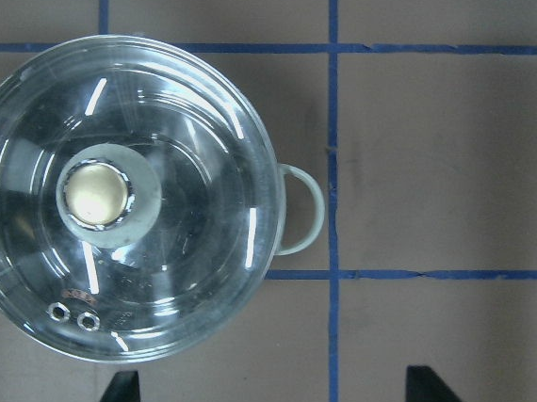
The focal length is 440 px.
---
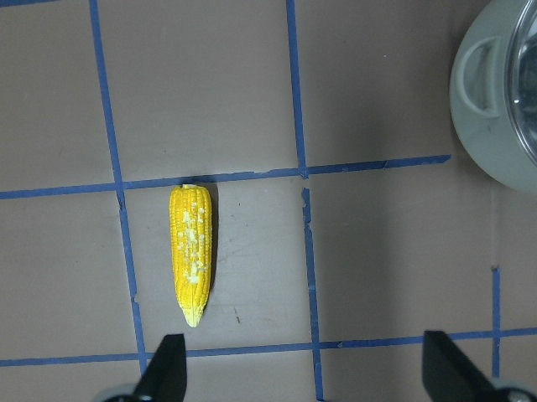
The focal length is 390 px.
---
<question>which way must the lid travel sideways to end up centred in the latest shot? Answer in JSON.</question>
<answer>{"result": "left"}</answer>
